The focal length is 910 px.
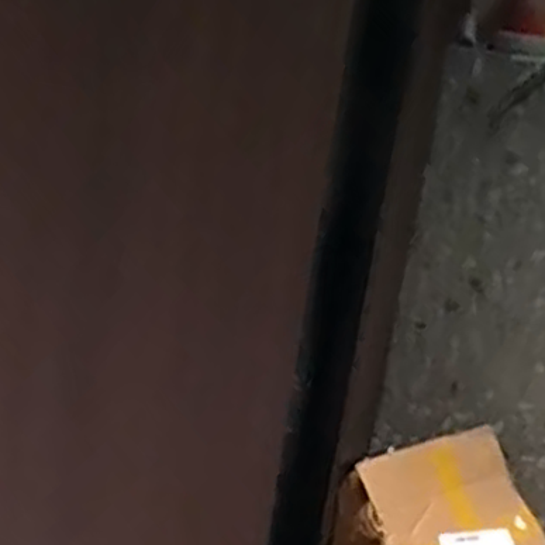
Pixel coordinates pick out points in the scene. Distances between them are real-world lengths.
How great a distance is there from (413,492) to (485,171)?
485 millimetres

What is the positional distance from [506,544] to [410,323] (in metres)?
0.36

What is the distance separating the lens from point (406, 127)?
4.389 feet

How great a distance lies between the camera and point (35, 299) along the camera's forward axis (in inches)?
15.88

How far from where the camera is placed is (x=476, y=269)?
4.638 ft

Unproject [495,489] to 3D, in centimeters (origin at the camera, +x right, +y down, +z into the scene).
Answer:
(33.5, 32.8, 139.6)

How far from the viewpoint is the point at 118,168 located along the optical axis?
0.38m

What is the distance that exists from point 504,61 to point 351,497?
26.17 inches

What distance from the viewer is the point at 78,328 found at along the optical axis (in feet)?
1.34

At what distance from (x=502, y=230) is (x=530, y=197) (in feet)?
0.20

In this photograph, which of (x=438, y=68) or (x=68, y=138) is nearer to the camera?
(x=68, y=138)

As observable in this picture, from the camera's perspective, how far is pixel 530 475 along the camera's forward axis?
1.47 meters

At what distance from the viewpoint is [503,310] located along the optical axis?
4.655ft

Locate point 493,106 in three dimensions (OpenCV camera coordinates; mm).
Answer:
(320, -241, 1344)

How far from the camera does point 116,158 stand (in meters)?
0.37

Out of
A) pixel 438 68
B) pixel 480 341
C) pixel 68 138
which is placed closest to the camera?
pixel 68 138

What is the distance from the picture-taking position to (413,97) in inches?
51.90

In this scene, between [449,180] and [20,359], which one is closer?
[20,359]

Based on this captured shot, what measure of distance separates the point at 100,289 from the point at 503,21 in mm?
1106

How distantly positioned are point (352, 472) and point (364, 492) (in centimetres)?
3.2

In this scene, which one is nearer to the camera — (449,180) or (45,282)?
(45,282)

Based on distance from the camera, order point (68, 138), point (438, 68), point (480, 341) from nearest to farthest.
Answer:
point (68, 138) < point (438, 68) < point (480, 341)

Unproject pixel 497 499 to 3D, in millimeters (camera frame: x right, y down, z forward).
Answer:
(338, 341, 1391)
